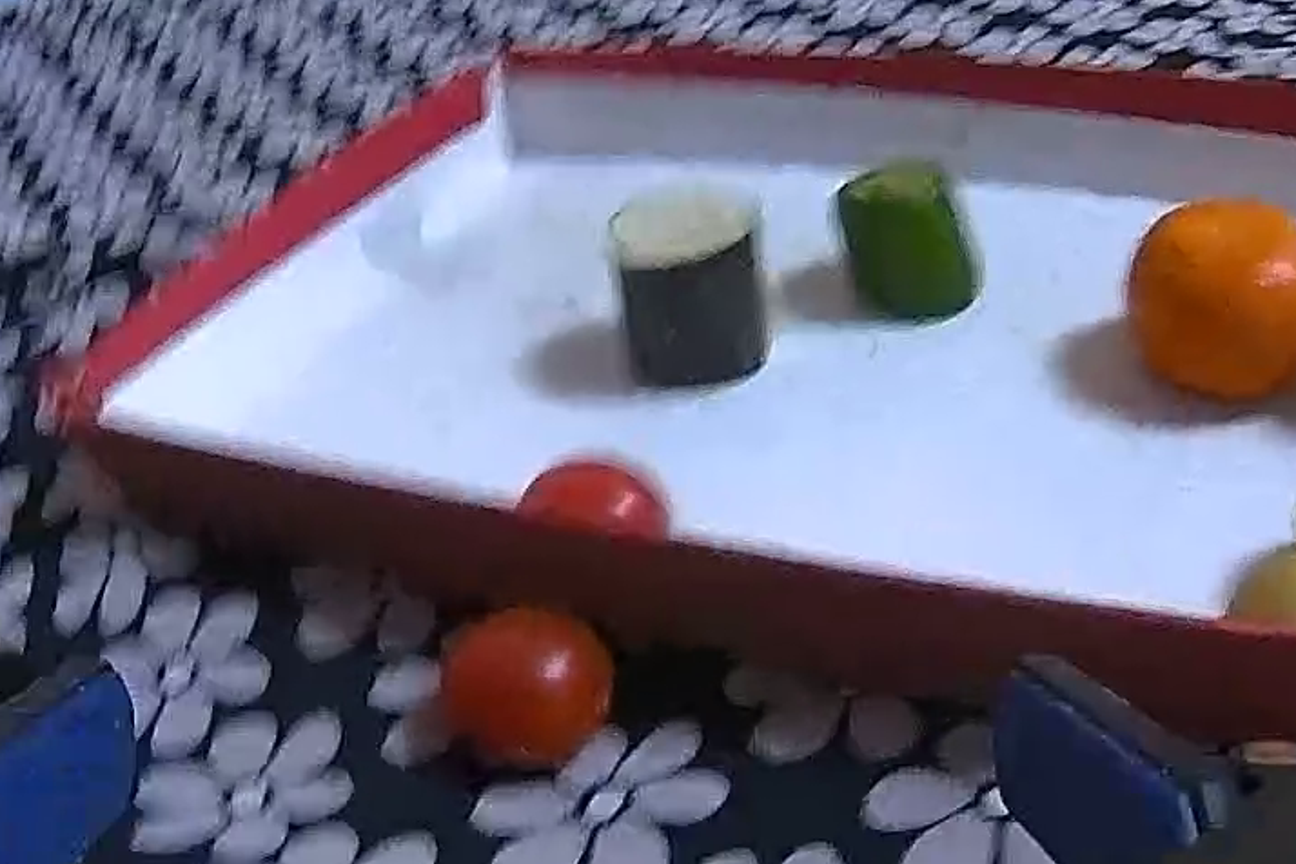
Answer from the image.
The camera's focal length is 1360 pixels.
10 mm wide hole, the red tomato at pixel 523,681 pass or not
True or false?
false

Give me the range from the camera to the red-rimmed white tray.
247 mm

